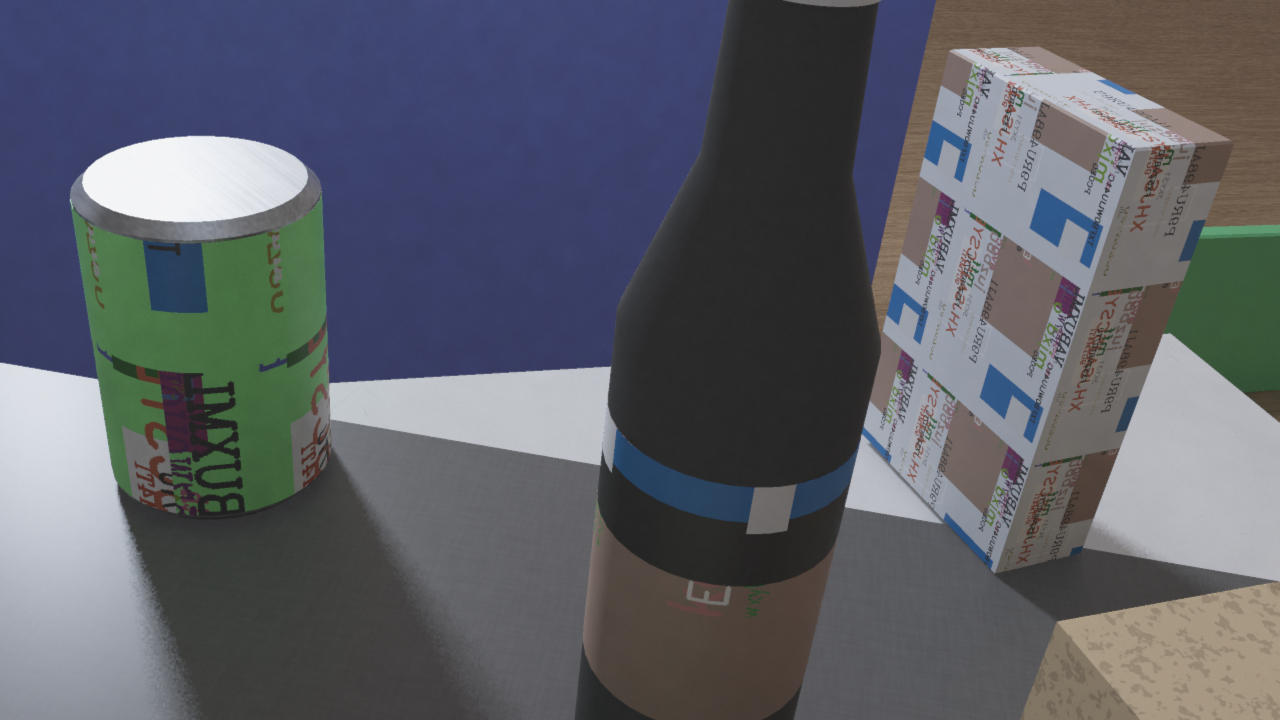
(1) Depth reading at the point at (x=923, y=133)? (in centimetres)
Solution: Approximately 313.6cm.
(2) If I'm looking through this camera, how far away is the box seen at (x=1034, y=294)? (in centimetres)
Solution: Approximately 38.6cm.
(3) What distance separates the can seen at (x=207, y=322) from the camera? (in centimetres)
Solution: Approximately 36.4cm.
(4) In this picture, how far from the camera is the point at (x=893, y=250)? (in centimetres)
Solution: Approximately 250.3cm.
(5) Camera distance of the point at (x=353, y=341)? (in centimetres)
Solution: Approximately 83.4cm.
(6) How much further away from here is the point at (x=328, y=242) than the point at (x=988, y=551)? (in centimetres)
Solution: Approximately 36.6cm.
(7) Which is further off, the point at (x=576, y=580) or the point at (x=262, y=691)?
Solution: The point at (x=576, y=580).
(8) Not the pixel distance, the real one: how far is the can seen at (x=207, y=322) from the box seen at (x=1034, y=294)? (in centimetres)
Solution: Approximately 25.7cm.
